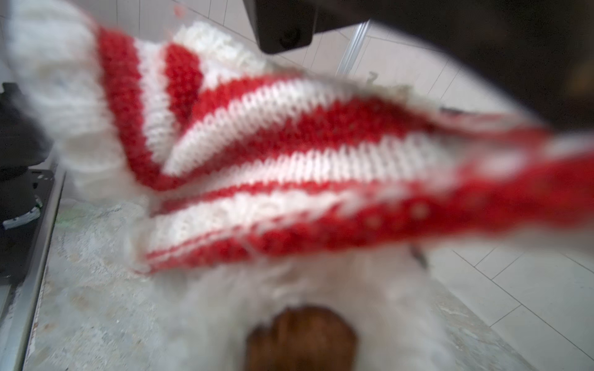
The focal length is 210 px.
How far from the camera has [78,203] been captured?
32.4cm

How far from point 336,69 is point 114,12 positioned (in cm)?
64.7

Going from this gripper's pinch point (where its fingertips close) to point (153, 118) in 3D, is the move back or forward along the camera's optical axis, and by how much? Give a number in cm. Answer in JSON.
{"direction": "back", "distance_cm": 3.6}

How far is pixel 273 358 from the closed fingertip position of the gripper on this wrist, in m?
0.04

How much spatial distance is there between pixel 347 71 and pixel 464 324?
0.78m

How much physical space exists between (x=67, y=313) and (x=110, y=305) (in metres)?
0.04

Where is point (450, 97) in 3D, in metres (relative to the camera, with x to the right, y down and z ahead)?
(0.431, -0.252, 0.546)

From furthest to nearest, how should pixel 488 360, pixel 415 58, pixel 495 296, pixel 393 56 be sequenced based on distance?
pixel 393 56 > pixel 415 58 > pixel 495 296 > pixel 488 360

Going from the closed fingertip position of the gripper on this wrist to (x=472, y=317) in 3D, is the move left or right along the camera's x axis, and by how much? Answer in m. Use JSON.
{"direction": "right", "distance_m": 0.429}

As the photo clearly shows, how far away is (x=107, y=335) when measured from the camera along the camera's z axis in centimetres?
21.6

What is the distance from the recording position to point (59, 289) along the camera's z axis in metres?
0.23

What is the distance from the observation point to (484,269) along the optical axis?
502 mm

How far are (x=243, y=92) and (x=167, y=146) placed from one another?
2.7cm

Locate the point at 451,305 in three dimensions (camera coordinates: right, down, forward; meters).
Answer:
(0.380, 0.227, 0.478)

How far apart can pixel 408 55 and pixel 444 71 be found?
0.12 meters

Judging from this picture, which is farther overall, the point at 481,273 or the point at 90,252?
the point at 481,273

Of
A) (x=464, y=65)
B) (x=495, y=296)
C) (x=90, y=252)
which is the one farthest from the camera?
(x=495, y=296)

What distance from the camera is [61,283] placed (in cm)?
23.6

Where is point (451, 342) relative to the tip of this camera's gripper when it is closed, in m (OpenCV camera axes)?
(0.312, 0.198, 0.295)

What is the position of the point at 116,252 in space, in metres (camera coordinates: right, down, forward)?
(-0.234, 0.067, 0.288)

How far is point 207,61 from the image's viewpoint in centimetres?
6.2

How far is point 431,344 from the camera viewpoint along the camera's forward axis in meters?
0.05

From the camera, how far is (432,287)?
51.0 cm

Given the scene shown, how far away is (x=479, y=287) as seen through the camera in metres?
0.51

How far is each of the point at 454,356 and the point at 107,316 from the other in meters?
0.53

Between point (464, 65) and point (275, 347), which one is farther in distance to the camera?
point (275, 347)

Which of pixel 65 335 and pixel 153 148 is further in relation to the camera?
pixel 65 335
